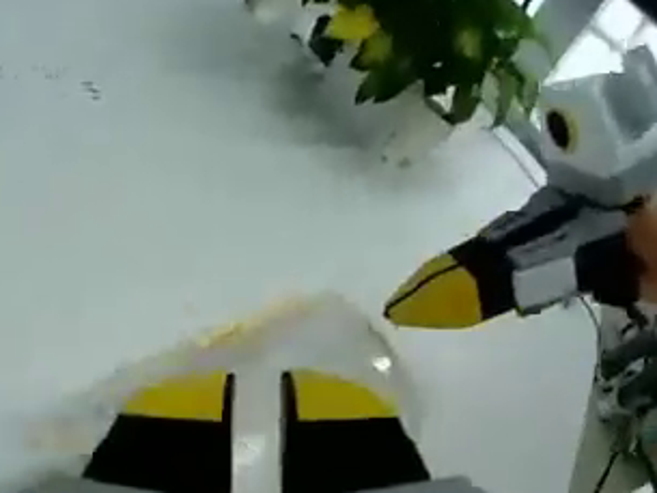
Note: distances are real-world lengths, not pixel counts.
Please compute the straight-line distance between the point at (87, 386) and the point at (500, 351). Use a full sentence.
The point at (500, 351) lies at a distance from the point at (87, 386) of about 0.447 metres.
How far away from the viewer does the point at (500, 351) sit? Use a full sentence.
The point at (500, 351) lies at roughly 0.510 metres from the camera.
What's the camera depth reading for the point at (203, 188)? Use a full sentence.
The point at (203, 188) lies at roughly 0.377 metres from the camera.
I want to know how far the point at (356, 235) is from the point at (606, 3). Reply in plain English.
Straight-line distance, the point at (356, 235) to the point at (606, 3): 5.297 metres.
How far is the point at (606, 3) from where the picture was taken? Use a full sentence.
Seen from the camera, the point at (606, 3) lies at a depth of 3.874 metres.
From the camera's point of view, is the point at (356, 235) or the point at (429, 427) farther away? Use a full sentence.
Of the point at (429, 427) and the point at (356, 235), the more distant from the viewpoint is the point at (356, 235).
